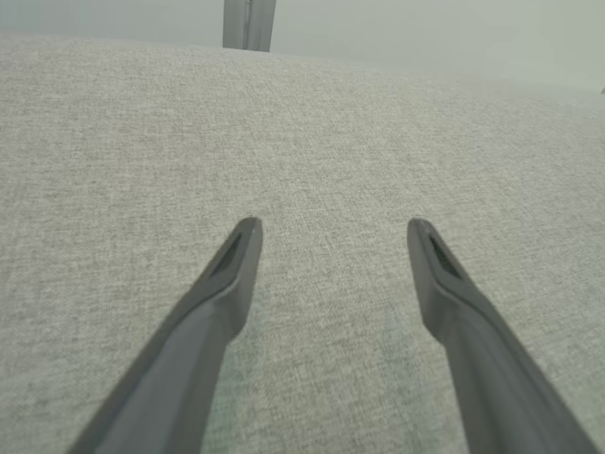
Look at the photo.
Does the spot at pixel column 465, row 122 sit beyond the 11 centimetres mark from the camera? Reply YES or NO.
YES
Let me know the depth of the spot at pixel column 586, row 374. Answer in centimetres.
The camera is 12.5 centimetres from the spot at pixel column 586, row 374.
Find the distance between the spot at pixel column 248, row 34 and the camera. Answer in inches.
Estimated at 22.0 inches.
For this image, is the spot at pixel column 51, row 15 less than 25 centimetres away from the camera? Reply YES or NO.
NO
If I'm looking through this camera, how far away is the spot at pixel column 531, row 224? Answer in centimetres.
Approximately 17.8 centimetres.
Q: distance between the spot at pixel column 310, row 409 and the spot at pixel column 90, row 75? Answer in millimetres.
About 207 millimetres.
